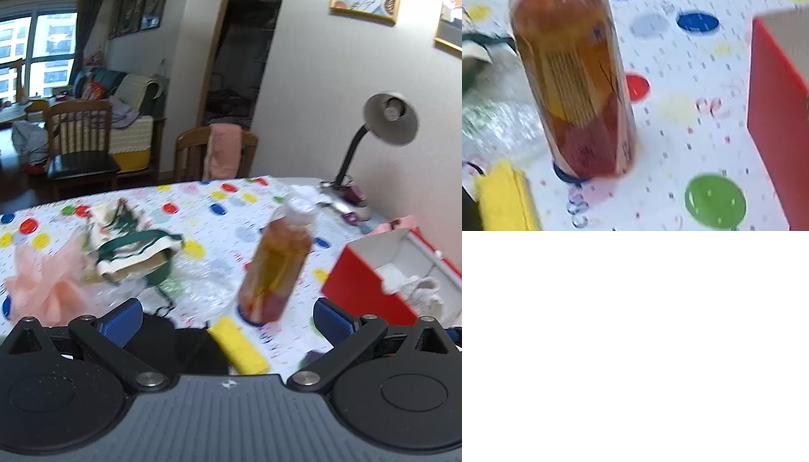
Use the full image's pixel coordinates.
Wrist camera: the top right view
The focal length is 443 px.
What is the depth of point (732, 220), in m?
0.29
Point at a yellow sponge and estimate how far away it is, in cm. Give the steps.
Position in the image: (510, 218)
Opposite edges: (481, 221), (536, 209)
Size in pixels = √((536 − 481)² + (221 − 209)²) = 56 px
Physical size ≈ 4.0 cm
Depth = focal length × physical size / size in pixels = 443 × 4.0 / 56 = 31.6 cm
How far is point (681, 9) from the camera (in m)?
0.49
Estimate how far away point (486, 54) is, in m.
0.41
